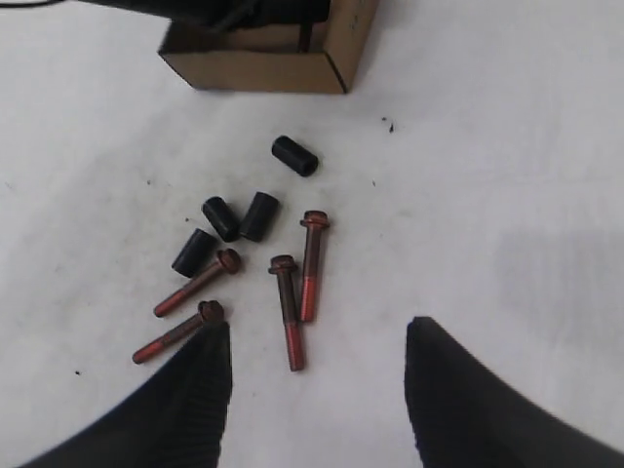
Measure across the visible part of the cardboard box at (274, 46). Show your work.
True size ~ 15.6 cm
Edge pixels: (161, 46), (363, 46)
Size in pixels = 363 - 161 = 202 px
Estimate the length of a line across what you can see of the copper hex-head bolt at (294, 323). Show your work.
True size ~ 7.3 cm
Edge pixels: (279, 255), (304, 366)
Size in pixels = sqrt((304 - 279)**2 + (366 - 255)**2) = 114 px
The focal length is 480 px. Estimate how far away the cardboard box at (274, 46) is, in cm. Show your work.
Depth = focal length * true size / size in pixels = 480 * 15.6 / 202 = 37.1 cm
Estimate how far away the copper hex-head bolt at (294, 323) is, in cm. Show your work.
Depth = focal length * true size / size in pixels = 480 * 7.3 / 114 = 30.7 cm
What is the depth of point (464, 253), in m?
0.29
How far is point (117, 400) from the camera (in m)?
0.34
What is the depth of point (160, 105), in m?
0.43
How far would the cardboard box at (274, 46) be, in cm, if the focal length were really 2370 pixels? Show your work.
Depth = focal length * true size / size in pixels = 2370 * 15.6 / 202 = 183.0 cm
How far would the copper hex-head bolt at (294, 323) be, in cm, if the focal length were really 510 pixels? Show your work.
Depth = focal length * true size / size in pixels = 510 * 7.3 / 114 = 32.7 cm
